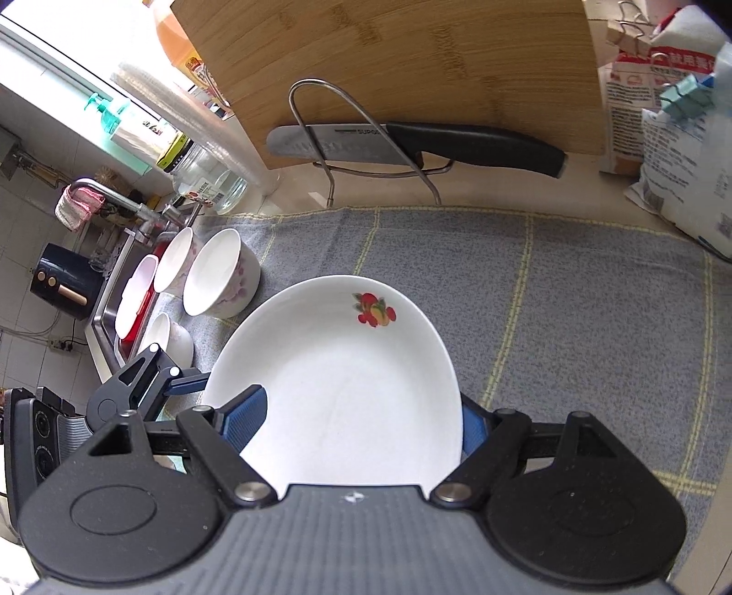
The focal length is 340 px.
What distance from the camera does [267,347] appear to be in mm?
201

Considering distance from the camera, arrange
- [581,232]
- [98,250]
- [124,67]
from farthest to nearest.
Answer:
1. [98,250]
2. [124,67]
3. [581,232]

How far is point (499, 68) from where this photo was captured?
0.159 metres

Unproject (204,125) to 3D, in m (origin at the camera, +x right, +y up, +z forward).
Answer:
(-0.192, 0.244, 0.360)

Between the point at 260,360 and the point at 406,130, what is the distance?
19.0 centimetres

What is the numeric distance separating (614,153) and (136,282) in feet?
3.154

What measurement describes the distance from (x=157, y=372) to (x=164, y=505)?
0.209 meters

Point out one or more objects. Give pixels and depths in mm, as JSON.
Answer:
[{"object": "grey cloth", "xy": [549, 284], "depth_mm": 207}]

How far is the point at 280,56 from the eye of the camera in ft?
0.761

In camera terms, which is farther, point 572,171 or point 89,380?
point 89,380

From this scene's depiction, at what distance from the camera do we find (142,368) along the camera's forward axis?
21.7cm

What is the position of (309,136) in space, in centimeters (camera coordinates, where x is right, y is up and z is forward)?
(-4.1, 16.6, 28.5)

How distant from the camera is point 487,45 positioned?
150mm

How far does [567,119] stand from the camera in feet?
0.520

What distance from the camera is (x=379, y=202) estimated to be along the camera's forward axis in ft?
1.083

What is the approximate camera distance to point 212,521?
4.7 centimetres

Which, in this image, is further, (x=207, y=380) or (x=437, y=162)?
(x=437, y=162)

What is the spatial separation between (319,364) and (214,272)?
25.6 centimetres
